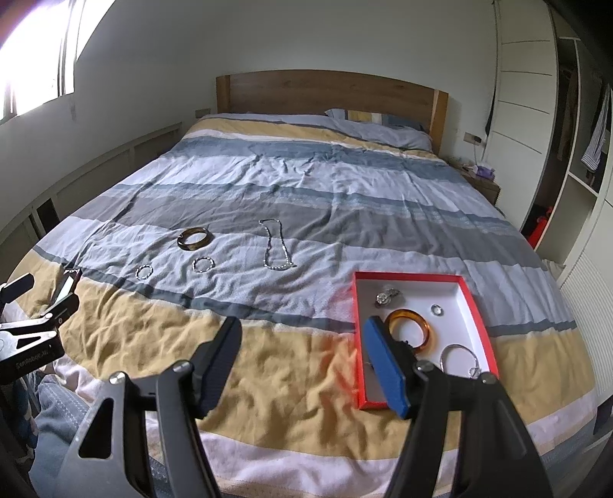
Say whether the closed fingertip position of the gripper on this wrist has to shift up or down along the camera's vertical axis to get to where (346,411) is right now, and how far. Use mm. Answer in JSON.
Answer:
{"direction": "down", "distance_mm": 144}

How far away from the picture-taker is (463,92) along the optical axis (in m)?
1.211

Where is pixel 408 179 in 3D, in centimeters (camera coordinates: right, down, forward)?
(41.4, -31.1, 82.5)

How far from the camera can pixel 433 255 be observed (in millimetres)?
446

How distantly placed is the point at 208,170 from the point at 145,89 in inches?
53.81

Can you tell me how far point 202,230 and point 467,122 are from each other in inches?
83.57

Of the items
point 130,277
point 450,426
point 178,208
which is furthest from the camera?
point 178,208

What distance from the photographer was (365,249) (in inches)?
18.20

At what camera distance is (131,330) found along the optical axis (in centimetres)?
28.4

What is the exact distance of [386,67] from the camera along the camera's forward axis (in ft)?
4.139

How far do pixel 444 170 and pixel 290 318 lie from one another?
44.89 inches

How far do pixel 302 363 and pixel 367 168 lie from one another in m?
0.828

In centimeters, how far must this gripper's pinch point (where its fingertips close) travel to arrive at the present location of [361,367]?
16.2

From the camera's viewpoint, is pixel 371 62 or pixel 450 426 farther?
pixel 371 62

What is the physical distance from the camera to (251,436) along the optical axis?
199 millimetres

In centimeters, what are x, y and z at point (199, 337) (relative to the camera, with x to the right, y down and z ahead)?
(-14.3, 11.1, 29.1)

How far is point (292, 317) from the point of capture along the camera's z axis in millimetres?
338

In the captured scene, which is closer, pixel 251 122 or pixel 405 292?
pixel 405 292

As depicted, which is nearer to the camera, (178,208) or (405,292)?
(405,292)

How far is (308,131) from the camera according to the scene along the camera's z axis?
1291 mm

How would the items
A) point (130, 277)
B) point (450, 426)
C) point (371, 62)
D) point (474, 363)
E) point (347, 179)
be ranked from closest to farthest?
point (450, 426)
point (474, 363)
point (130, 277)
point (347, 179)
point (371, 62)

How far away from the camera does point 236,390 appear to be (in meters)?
0.238

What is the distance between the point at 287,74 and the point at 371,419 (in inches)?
78.49

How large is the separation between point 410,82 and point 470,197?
1.211 m

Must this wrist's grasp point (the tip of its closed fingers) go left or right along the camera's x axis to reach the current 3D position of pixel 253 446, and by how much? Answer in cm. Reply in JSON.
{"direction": "left", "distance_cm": 5.6}

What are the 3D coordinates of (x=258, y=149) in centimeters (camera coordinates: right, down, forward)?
(-21.9, -53.3, 105.6)

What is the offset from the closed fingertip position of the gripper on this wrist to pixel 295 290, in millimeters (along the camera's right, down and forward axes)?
(-13, 16, 250)
